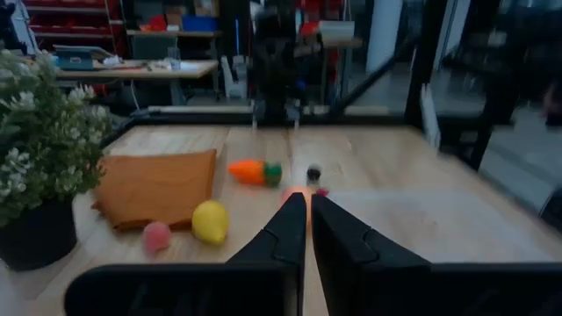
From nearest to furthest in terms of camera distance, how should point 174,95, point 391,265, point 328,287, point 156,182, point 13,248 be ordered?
point 391,265
point 328,287
point 13,248
point 156,182
point 174,95

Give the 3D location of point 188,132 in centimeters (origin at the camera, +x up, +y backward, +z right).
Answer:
(6.7, -68.8, -22.9)

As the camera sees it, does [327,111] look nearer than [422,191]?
No

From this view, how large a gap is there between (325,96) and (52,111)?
3471mm

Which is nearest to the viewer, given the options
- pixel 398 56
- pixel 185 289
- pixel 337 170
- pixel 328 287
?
pixel 185 289

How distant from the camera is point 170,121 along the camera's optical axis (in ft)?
2.438

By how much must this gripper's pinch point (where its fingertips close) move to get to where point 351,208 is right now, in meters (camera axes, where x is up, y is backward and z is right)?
(-0.049, -0.299, 0.089)

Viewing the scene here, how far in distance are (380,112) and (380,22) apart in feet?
12.782

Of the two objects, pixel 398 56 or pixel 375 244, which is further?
pixel 398 56

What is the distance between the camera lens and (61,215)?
0.997 ft

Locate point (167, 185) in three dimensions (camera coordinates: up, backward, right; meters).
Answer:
(-0.039, -0.443, -0.181)

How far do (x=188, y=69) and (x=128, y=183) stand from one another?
6.660ft

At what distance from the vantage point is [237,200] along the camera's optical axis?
422 millimetres

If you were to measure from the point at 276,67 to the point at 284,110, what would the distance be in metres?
0.218

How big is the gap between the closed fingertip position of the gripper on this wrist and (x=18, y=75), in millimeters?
273

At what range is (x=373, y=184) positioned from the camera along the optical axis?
0.473m

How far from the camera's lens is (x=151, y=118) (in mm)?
744

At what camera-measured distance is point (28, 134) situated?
232 mm

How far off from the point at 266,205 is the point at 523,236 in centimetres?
33.8

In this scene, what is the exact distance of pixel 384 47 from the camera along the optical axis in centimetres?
414.1

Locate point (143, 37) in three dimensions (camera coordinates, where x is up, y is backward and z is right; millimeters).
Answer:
(1269, -2896, -1431)

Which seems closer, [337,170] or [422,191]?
[422,191]

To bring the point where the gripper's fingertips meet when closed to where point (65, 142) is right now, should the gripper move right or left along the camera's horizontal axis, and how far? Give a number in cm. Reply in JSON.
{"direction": "left", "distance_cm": 20.4}

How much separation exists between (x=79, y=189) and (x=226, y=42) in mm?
5077

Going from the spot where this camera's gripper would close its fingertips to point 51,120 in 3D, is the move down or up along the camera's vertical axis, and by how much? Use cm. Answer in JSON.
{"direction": "up", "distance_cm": 5.4}

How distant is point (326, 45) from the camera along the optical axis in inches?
93.85

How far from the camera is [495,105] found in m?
0.682
